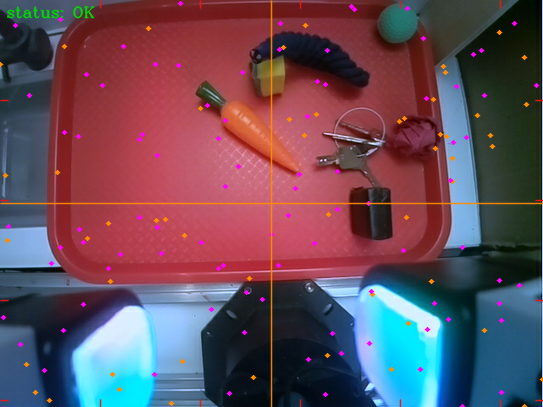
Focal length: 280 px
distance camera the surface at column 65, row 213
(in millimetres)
274 millimetres
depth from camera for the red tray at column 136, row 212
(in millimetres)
281 millimetres
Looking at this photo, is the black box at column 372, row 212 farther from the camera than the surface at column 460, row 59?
no
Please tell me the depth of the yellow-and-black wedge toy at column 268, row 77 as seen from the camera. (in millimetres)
270 millimetres
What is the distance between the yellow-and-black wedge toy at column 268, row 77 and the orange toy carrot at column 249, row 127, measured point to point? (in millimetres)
52 millimetres
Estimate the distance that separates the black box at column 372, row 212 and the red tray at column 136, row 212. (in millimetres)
226 millimetres
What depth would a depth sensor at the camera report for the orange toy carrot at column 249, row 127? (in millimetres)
273 millimetres
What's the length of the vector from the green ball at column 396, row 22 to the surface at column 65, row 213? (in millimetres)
392 millimetres
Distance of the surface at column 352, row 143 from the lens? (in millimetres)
291 millimetres
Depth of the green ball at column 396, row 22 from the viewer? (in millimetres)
274 millimetres
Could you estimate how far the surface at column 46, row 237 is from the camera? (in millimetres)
281 millimetres
